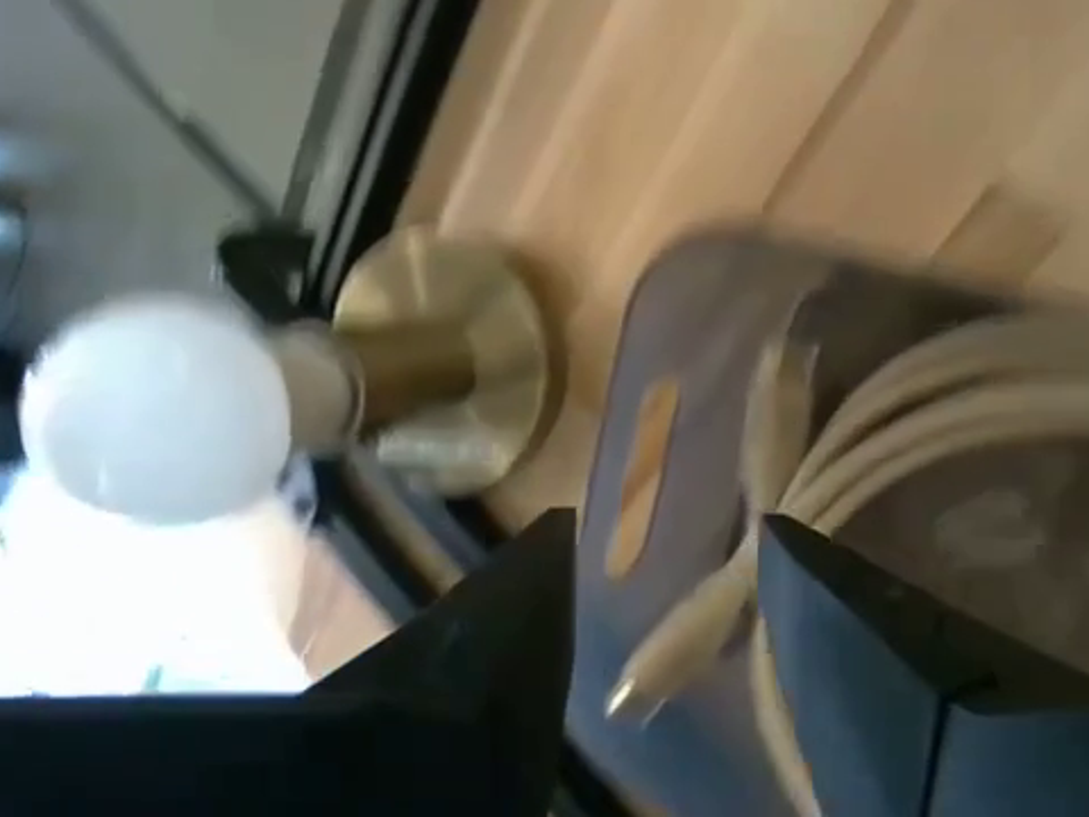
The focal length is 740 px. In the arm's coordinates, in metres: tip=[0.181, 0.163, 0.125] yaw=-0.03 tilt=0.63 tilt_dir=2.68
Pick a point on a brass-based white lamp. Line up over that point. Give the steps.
Brass-based white lamp: at (439, 366)
Going straight down, the gripper lands at: (881, 439)
Error right in the picture ≈ -0.147 m
Error up in the picture ≈ 0.021 m
Picture right, in the arm's axes = (cos(yaw), sin(yaw)) = (cos(-0.03), sin(-0.03)) = (1.000, -0.030)
Picture up, in the arm's axes = (-sin(yaw), cos(yaw)) = (0.030, 1.000)
Move = error right × picture right + error up × picture up = -0.147 × (1.000, -0.030) + 0.021 × (0.030, 1.000) = (-0.146, 0.025) m
New position = tip + move = (0.181, 0.163) + (-0.146, 0.025) = (0.035, 0.188) m
Distance to move = √((-0.146)² + 0.025²) = 0.148 m
Lined up before moving (within 0.02 m)? 0.148 ≥ 0.02, so no
